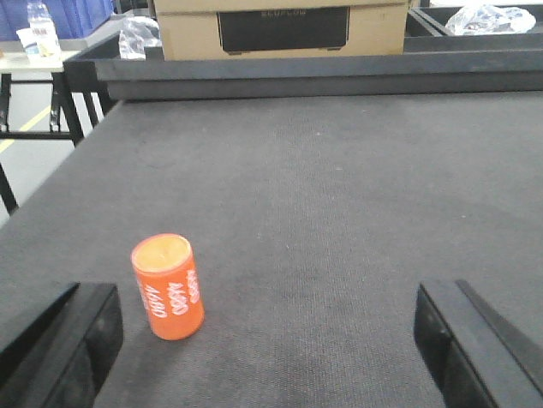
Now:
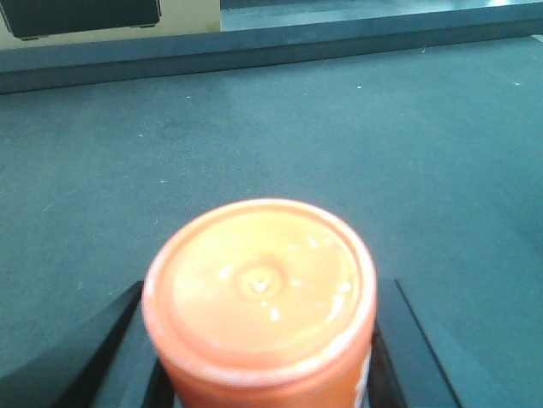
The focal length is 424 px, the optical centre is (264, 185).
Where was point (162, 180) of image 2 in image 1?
[338, 168]
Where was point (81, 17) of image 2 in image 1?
[281, 33]
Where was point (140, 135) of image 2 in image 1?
[318, 134]
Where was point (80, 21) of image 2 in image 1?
[280, 36]
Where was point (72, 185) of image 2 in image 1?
[255, 163]
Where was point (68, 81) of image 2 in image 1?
[258, 90]
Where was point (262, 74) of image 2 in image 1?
[441, 98]
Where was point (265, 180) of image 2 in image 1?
[448, 179]
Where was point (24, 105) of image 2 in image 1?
[219, 108]
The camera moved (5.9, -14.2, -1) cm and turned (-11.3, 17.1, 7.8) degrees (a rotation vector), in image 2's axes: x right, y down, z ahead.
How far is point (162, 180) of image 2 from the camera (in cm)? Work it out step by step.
Match in image 1: (338, 168)
Lens distortion: small
With the camera's turn undone = (338, 168) rotated by (11.3, -17.1, -7.8) degrees = (202, 81)
Disparity in y = 81 - 180 = -99 px
Pixels from centre = 81 - 185 = -104 px
Depth = (focal length · move down - pixels from centre · move ahead) / disparity = (424 · (-14.2) - (-104) · (-1)) / (-99) = (-6020.8 - 104) / (-99) = -6124.8 / (-99) = 61.9 cm
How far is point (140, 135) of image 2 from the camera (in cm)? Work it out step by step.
Match in image 1: (318, 134)
Lens distortion: small
With the camera's turn undone = (318, 134) rotated by (11.3, -17.1, -7.8) degrees = (176, 46)
Disparity in y = 46 - 135 = -89 px
Pixels from centre = 46 - 185 = -139 px
Depth = (focal length · move down - pixels from centre · move ahead) / disparity = (424 · (-14.2) - (-139) · (-1)) / (-89) = (-6020.8 - 139) / (-89) = -6159.8 / (-89) = 69.2 cm
